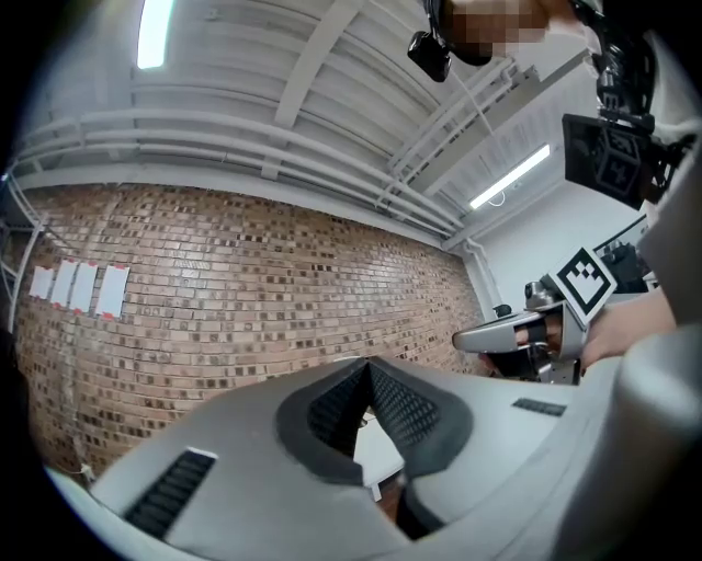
The distance from the camera to the point at 284,173 comes out to 139.8 centimetres.
Between the point at 253,264 and the point at 302,239, the one that lies farther from the camera is the point at 302,239.
Measured point to point, the point at 302,239 and the point at 439,186 are 168.0 centimetres apart.
